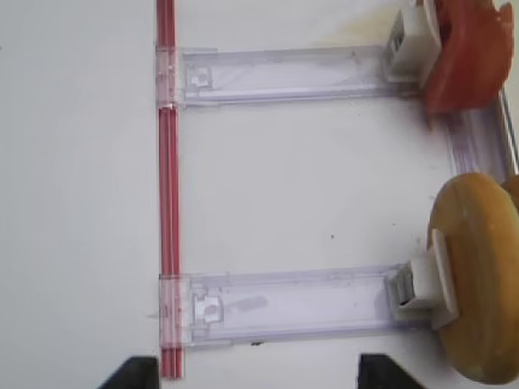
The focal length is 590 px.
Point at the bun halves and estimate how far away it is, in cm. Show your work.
Location: (483, 277)
Edge pixels: (478, 173), (487, 383)
Size in pixels = √((487 − 478)² + (383 − 173)²) = 210 px
Physical size ≈ 8.5 cm
Depth = focal length × physical size / size in pixels = 590 × 8.5 / 210 = 23.9 cm
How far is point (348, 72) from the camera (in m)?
0.352
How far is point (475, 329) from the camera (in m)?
0.244
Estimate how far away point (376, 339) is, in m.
0.307
